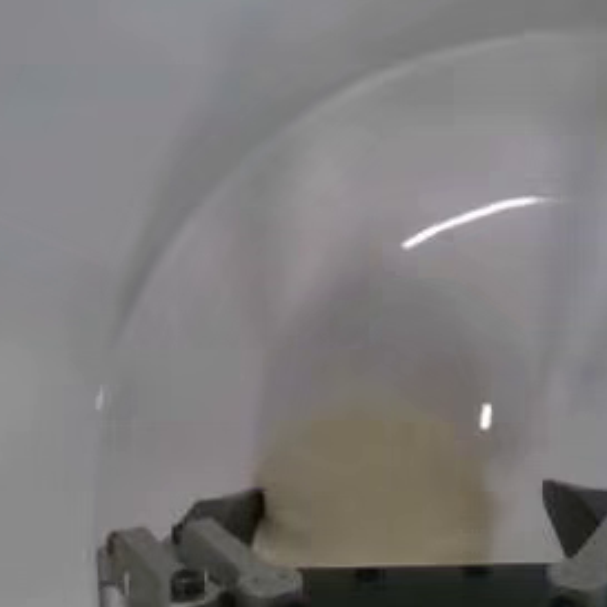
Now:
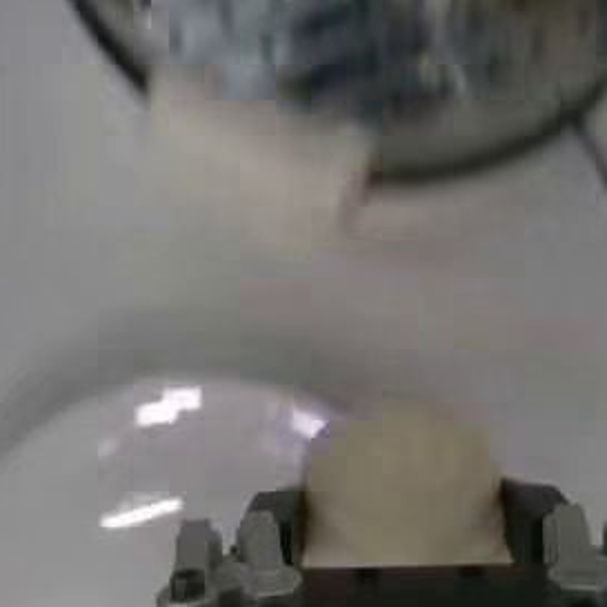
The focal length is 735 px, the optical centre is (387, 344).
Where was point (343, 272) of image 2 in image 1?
out of view
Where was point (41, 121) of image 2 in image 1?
out of view
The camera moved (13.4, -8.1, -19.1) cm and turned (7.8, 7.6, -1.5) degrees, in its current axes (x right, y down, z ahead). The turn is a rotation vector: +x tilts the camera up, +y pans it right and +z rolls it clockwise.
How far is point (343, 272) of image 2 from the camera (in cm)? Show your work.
Match in image 1: out of view, so can't triangulate
Depth ≈ 47.3 cm
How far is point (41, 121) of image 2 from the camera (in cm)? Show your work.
Match in image 1: out of view, so can't triangulate
Depth ≈ 46.4 cm
